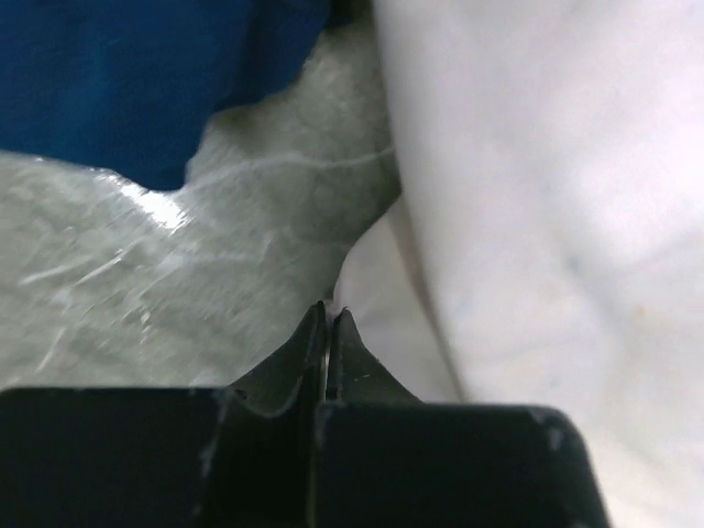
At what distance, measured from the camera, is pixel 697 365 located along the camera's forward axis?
157 mm

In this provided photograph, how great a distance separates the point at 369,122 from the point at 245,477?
4.74 inches

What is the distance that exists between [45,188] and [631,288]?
0.638ft

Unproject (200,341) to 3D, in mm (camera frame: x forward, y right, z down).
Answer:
(158, -55, 28)

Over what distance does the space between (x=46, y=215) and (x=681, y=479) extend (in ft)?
0.852

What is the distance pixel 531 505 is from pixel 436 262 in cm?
11.6

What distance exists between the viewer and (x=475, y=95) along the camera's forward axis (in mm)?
128

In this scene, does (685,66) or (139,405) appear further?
(685,66)

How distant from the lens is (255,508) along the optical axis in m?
0.049

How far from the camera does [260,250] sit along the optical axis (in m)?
0.150

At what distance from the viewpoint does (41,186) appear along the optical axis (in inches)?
5.22

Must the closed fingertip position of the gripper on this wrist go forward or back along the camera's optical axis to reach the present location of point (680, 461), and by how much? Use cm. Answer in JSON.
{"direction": "forward", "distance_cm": 2.5}

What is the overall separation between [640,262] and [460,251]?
60 mm

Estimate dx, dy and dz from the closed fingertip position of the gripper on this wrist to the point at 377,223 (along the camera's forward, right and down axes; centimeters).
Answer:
(0.2, 1.6, -3.3)

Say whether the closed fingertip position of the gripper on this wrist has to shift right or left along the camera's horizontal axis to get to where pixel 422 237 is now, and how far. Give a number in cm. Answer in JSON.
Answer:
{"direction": "right", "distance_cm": 3.0}

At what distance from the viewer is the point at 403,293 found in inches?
6.01

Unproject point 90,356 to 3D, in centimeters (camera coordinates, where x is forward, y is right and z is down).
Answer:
(15.4, -9.4, 3.3)

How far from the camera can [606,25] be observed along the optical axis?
0.395 feet

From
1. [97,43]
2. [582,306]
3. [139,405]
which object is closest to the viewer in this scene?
[139,405]

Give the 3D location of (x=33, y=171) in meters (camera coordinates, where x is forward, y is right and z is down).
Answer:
(0.131, -0.097, -0.029)

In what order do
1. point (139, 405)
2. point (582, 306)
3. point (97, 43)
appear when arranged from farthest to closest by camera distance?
point (582, 306) → point (97, 43) → point (139, 405)

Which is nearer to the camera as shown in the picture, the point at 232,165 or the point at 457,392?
the point at 232,165

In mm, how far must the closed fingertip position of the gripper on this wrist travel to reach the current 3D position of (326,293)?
13

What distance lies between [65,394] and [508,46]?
0.134m

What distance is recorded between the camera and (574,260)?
0.467 feet

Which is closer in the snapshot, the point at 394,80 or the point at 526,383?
the point at 394,80

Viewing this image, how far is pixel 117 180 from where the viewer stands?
135 millimetres
